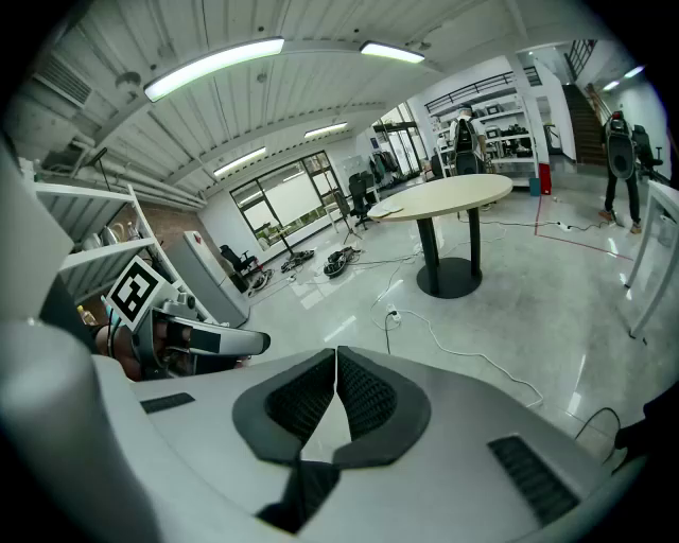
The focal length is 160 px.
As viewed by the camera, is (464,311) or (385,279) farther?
(385,279)

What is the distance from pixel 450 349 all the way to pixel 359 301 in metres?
0.894

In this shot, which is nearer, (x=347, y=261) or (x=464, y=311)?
(x=464, y=311)

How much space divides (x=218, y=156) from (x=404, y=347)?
397.9 centimetres

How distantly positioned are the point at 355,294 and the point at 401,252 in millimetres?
816

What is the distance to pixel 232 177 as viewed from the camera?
3.874 m

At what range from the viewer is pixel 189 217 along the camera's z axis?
312.9 centimetres

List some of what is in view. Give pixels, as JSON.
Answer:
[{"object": "table", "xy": [446, 193]}]

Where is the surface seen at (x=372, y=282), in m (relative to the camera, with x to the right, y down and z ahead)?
(0.401, 0.166, 1.686)

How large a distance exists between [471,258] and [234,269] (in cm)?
468.8

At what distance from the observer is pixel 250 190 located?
445.0 cm

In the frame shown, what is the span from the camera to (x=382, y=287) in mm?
1540

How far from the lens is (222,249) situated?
147.25 inches

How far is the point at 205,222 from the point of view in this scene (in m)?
3.927

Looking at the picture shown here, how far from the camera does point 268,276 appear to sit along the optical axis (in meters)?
3.422

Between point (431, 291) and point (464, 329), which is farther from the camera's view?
point (431, 291)

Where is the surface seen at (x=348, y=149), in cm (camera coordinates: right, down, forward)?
(46.8, -419.5, 494.9)

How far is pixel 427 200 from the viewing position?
80.1 cm
